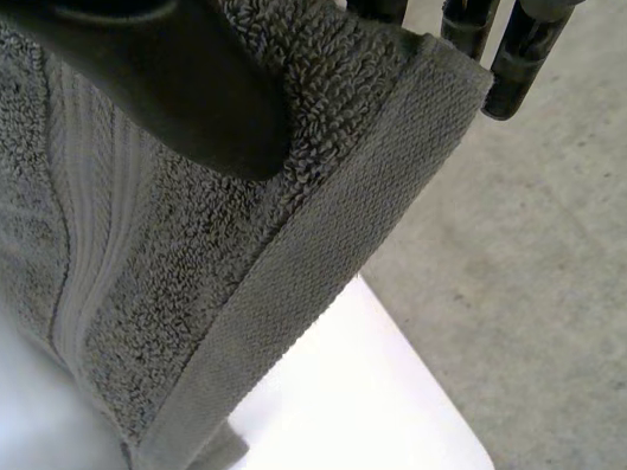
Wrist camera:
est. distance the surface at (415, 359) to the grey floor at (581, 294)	25.1 cm.
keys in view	No.
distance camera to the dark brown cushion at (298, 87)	Dark brown cushion not visible.
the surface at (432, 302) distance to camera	72.0 cm.
